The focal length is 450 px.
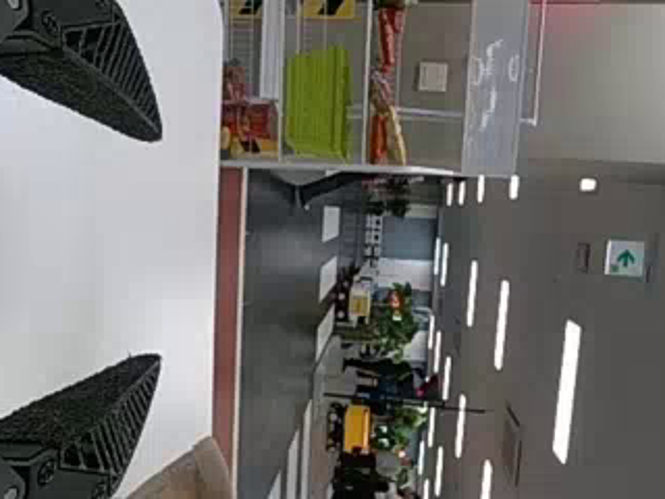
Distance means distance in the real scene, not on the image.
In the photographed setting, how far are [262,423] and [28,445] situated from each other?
4.088 m

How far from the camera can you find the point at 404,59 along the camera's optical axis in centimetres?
204.4

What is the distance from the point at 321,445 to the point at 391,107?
660.5 centimetres

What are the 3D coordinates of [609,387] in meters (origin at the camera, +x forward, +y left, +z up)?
(3.309, -2.070, -1.032)

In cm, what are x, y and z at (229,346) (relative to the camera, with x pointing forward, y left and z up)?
(301.0, 68.4, -64.5)

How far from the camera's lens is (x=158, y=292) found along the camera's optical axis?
0.438 m

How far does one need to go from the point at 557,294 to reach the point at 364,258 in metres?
4.464

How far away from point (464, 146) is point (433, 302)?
7.099 m

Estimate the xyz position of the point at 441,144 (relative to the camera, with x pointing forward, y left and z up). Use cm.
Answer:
(205.9, -50.2, 48.2)

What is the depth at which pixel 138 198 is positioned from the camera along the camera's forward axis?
15.45 inches

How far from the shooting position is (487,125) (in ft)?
5.211

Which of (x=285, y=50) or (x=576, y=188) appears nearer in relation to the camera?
(x=285, y=50)

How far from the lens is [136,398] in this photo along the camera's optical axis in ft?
0.527

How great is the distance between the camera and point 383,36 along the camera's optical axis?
143.5 cm

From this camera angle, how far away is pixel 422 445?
9.114m

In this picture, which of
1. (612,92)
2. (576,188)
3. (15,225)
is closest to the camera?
(15,225)

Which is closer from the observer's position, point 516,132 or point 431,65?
point 516,132

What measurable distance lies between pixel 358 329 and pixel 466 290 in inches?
82.96

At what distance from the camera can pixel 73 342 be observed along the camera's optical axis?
322 millimetres

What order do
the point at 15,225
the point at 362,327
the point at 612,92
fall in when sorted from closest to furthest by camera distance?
the point at 15,225
the point at 612,92
the point at 362,327

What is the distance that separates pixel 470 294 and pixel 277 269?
5020mm

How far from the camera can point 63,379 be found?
313 mm
